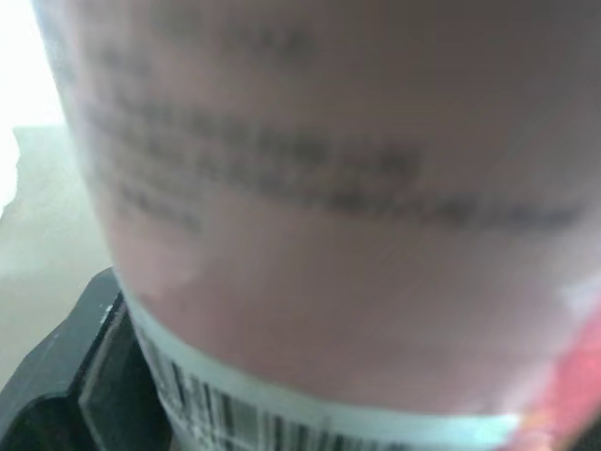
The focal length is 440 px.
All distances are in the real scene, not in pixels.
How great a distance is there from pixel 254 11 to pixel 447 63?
0.066ft

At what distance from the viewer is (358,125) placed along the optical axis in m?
0.046

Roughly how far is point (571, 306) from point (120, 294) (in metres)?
0.067

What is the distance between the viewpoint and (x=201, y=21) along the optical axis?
66 millimetres

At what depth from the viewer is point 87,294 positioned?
0.234 feet

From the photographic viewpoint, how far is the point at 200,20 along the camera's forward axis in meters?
0.066

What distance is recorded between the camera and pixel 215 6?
65 mm

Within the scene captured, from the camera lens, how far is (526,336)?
0.059 metres

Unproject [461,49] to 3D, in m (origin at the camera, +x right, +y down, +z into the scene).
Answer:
(0.016, -0.017, 0.042)

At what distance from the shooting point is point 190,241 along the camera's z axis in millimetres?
57

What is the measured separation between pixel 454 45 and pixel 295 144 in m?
0.019

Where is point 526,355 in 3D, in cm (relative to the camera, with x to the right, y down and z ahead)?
(3.1, 1.8, 6.1)

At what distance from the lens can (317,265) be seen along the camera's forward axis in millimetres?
52

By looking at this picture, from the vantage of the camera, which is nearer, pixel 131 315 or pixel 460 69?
pixel 460 69

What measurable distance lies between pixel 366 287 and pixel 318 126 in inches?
0.76

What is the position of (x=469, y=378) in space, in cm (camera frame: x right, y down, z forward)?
(2.2, 2.0, 5.7)

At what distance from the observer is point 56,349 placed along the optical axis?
0.198 ft

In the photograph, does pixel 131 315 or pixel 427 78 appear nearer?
pixel 427 78

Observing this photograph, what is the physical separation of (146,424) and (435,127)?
57 mm
